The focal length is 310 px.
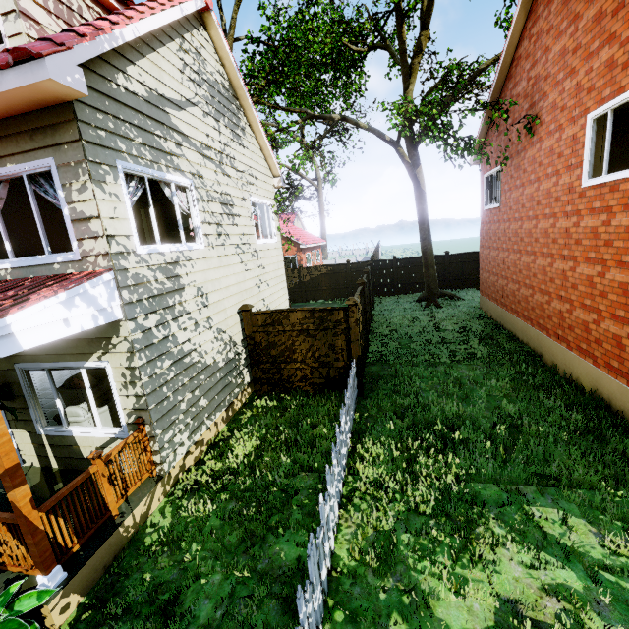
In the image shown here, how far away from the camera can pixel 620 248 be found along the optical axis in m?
5.75

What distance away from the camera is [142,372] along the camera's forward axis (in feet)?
16.4

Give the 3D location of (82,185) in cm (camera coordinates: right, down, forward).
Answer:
(-322, -179, 436)

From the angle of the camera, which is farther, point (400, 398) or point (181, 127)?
point (400, 398)

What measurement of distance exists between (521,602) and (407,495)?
1696 mm

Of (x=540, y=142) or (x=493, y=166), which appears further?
(x=493, y=166)

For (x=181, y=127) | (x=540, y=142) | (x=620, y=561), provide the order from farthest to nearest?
1. (x=540, y=142)
2. (x=181, y=127)
3. (x=620, y=561)

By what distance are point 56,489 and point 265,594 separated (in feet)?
13.5

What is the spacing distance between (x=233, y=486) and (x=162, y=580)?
1586 mm

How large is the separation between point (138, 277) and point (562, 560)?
6.86 meters

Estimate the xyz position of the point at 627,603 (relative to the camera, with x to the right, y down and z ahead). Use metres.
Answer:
(3.24, 3.00, 3.26)

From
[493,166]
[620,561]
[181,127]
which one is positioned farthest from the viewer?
[493,166]

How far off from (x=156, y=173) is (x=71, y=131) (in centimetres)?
144

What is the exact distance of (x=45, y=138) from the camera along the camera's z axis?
14.1 ft

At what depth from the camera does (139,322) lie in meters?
4.99

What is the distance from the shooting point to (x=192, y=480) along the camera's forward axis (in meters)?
5.70

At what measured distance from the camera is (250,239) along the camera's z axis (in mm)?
9312

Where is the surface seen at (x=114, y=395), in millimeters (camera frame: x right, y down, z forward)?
(-3294, 1335, 5180)

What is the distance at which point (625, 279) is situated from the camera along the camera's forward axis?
18.6 feet

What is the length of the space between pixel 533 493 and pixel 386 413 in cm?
302

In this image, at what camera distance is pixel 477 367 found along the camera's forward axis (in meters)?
8.99

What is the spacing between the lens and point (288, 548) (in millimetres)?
4242

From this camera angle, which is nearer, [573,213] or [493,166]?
[573,213]
